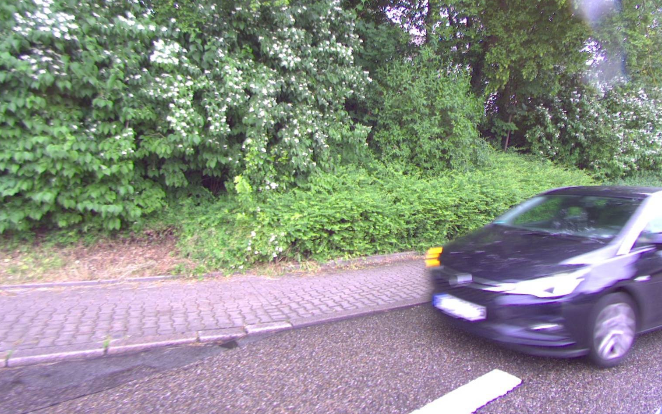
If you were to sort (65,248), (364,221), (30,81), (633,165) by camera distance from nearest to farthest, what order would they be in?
(30,81) → (65,248) → (364,221) → (633,165)

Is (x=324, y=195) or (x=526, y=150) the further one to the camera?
(x=526, y=150)

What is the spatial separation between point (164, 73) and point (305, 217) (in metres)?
2.83

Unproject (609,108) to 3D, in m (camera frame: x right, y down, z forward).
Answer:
(8.65, -2.95, 13.33)

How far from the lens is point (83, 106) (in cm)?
594

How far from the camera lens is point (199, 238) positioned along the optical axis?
641cm

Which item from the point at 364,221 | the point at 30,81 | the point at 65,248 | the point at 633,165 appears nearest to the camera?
the point at 30,81

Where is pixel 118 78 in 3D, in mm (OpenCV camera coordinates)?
(-3152, -1833, 6382)

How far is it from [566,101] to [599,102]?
1.11 meters

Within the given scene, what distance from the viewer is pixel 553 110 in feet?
42.4

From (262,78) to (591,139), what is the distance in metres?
10.3

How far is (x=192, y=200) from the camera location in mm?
7212

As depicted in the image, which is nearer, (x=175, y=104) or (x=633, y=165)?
(x=175, y=104)

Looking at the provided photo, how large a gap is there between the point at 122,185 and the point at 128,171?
21cm

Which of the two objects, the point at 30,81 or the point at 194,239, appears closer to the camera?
the point at 30,81

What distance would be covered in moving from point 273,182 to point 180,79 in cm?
206

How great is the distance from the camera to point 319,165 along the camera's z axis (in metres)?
7.63

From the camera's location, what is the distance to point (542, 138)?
12.6 meters

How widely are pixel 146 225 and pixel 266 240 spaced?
1894 mm

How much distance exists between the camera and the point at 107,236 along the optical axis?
21.0ft

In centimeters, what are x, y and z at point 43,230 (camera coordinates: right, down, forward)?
(-425, 32, 648)

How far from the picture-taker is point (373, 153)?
28.1 ft

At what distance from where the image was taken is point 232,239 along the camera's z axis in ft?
20.9
